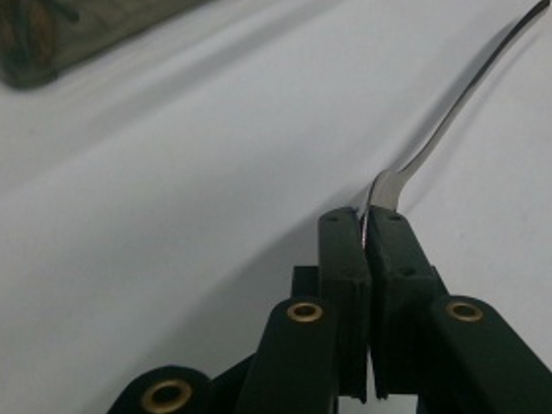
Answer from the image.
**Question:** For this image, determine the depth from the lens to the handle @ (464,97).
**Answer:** ~16.5 centimeters

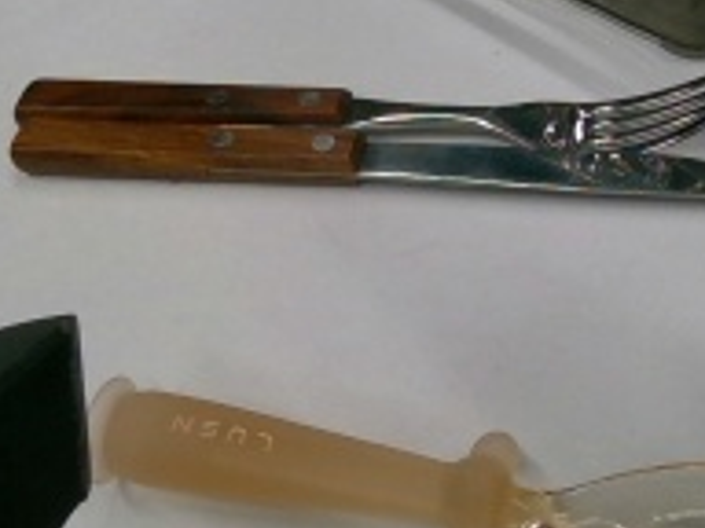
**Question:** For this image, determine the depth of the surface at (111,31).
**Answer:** ~27.3 centimeters

